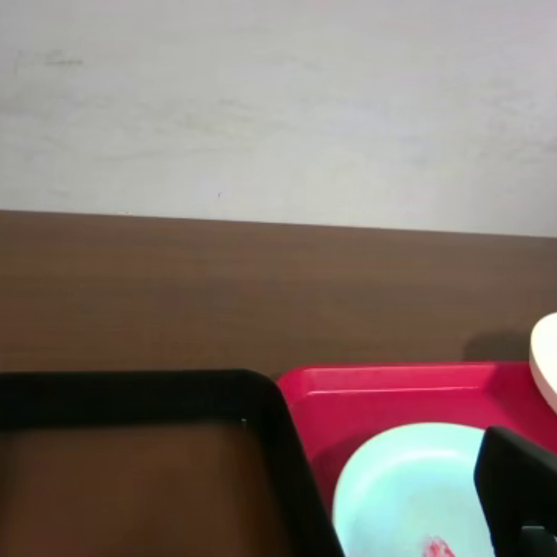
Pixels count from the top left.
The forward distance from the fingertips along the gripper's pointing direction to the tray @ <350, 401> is 22 cm.
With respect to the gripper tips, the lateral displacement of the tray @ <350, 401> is 9 cm to the right.
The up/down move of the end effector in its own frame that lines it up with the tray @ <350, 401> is 17 cm down.
